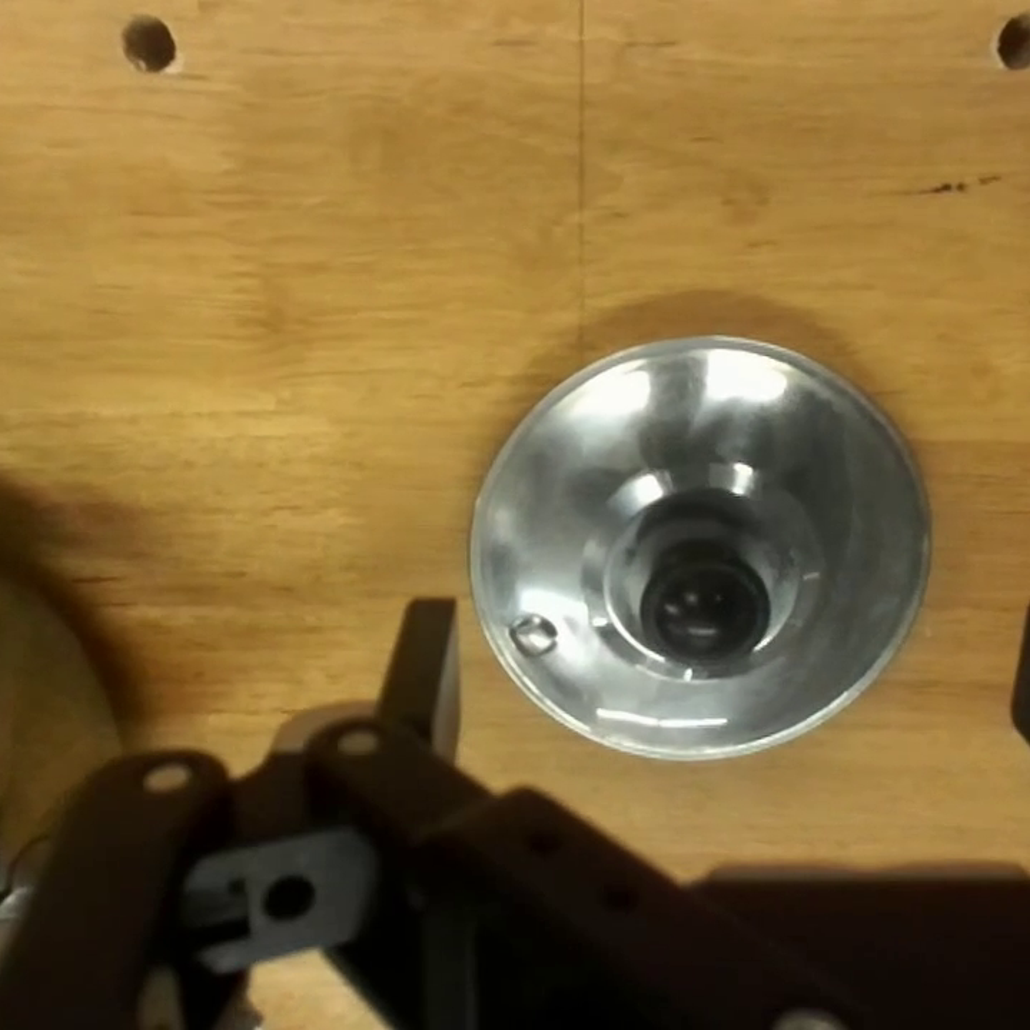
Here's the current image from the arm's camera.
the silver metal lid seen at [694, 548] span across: 9.5 centimetres
